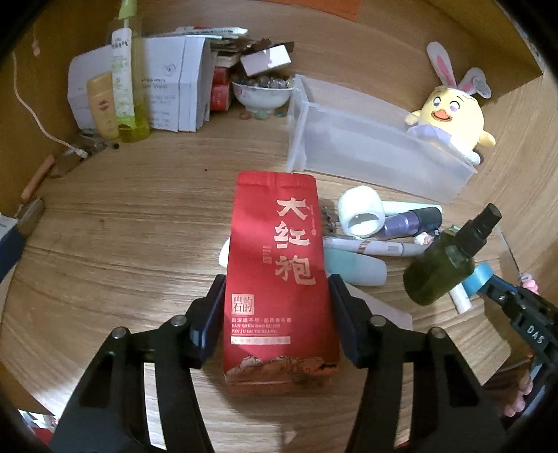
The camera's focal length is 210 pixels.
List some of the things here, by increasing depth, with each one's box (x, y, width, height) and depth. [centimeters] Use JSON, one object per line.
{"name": "dark green spray bottle", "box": [403, 203, 99, 102], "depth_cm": 10.8}
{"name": "white tape roll", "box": [218, 237, 12, 31], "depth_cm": 13.6}
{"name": "white tape roll", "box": [338, 186, 47, 52], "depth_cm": 15.6}
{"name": "purple bottle", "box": [373, 207, 69, 33], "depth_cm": 17.1}
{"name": "clear plastic bin", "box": [286, 75, 191, 127], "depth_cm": 18.1}
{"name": "folded white paper", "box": [143, 37, 41, 95], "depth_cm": 18.7}
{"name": "small white box", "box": [240, 45, 51, 32], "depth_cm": 25.3}
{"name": "white bowl", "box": [233, 82, 60, 32], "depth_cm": 28.4}

